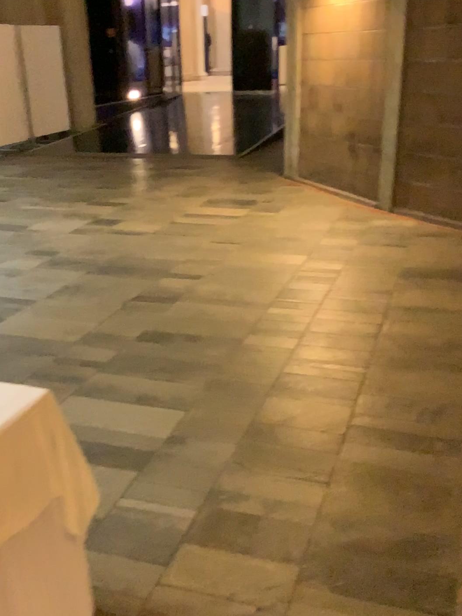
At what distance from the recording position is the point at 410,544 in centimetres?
224

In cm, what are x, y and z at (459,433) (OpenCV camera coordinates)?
(95, 52, 290)

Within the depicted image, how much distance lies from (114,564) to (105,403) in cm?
112

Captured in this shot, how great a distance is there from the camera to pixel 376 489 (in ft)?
8.32

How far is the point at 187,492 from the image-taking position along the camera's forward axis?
253 cm

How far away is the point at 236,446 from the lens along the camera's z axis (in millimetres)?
2826

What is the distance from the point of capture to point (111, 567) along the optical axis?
7.01 ft

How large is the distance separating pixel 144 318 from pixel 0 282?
131 centimetres

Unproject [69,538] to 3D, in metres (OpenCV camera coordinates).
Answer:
(-0.44, 0.63, 1.85)

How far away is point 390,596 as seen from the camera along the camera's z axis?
2.02 meters

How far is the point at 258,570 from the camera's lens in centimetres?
213

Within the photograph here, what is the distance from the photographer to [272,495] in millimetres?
2504

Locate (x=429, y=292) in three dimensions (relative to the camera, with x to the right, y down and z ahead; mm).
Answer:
(1275, -98, 4515)

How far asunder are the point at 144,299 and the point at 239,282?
2.23ft

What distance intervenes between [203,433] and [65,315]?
1.69m

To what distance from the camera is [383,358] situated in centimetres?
360

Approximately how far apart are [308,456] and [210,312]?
65.6 inches
